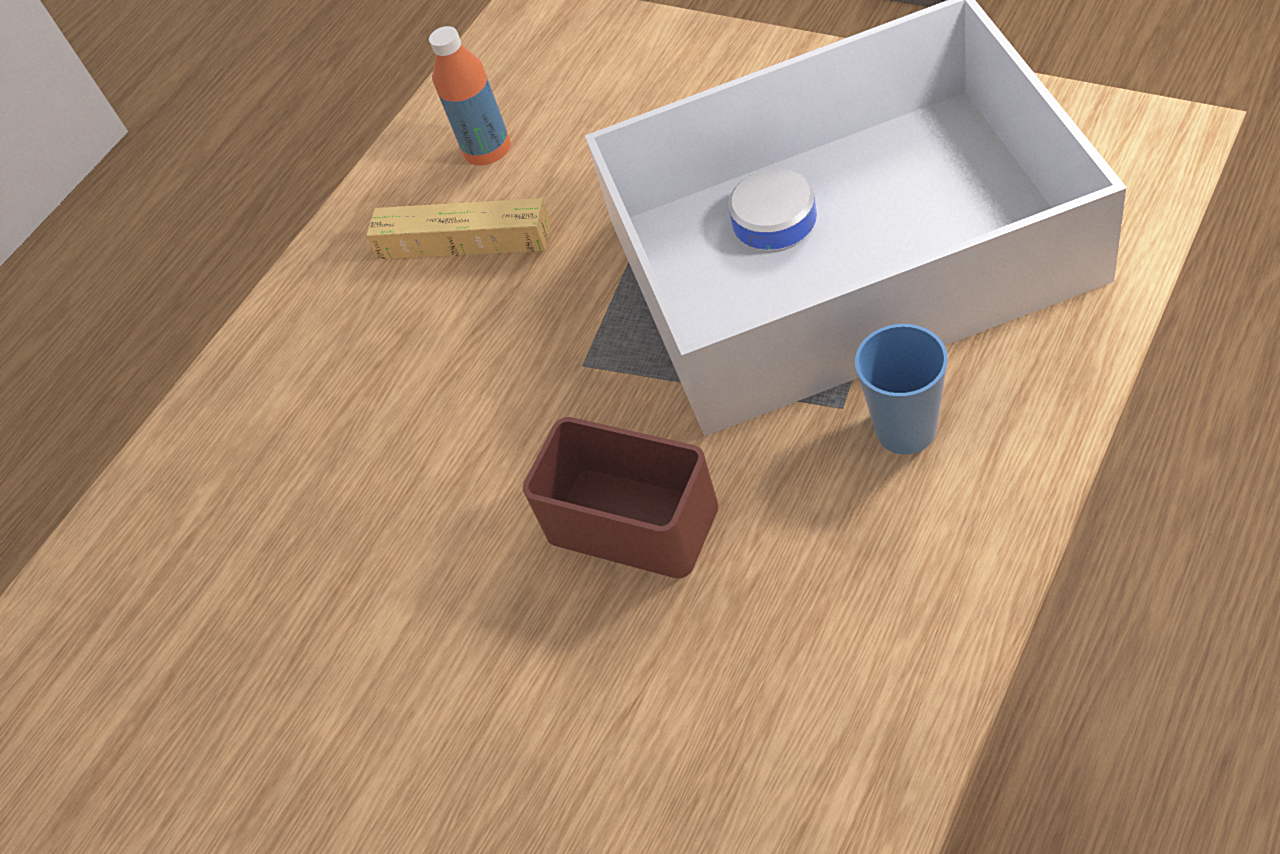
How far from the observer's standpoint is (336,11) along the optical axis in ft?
9.51

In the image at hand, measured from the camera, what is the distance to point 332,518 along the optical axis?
1.25 m

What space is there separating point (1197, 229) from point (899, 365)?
0.33 metres

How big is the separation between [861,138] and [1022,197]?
18.4 centimetres

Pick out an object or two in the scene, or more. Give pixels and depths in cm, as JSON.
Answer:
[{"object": "cup", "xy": [903, 371], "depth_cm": 115.4}, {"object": "box", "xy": [459, 229], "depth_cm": 137.9}]

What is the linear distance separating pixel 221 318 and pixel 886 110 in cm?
145.4

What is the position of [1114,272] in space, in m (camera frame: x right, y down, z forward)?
(0.429, -0.140, 1.213)

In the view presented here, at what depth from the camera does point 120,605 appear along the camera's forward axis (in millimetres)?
1236

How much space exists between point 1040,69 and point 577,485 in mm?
1553

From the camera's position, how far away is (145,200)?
265.9 centimetres

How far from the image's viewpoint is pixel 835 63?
1316mm

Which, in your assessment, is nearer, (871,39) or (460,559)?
(460,559)

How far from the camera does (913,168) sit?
4.428 ft

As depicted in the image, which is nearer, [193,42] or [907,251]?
[907,251]

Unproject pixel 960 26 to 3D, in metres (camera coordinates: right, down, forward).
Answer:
(0.317, -0.396, 1.328)

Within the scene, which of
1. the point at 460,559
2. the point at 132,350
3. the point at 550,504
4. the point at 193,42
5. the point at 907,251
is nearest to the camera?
the point at 550,504

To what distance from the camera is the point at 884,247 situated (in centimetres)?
129.8

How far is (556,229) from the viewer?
1405 mm
